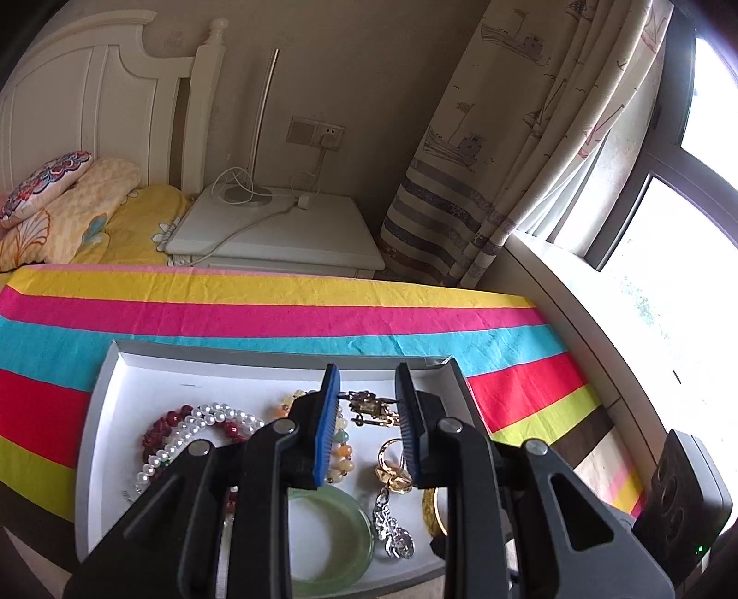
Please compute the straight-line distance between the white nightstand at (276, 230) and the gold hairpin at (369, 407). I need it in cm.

about 62.5 cm

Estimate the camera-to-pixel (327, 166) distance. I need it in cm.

about 86.7 cm

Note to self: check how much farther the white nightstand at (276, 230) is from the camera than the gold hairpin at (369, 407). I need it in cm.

about 53.9 cm

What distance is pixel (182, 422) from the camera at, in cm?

about 14.6 cm

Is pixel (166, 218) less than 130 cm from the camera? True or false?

true

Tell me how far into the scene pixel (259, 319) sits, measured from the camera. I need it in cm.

about 25.7 cm

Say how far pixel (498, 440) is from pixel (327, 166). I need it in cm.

about 90.5 cm

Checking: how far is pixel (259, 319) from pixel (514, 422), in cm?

about 27.7 cm

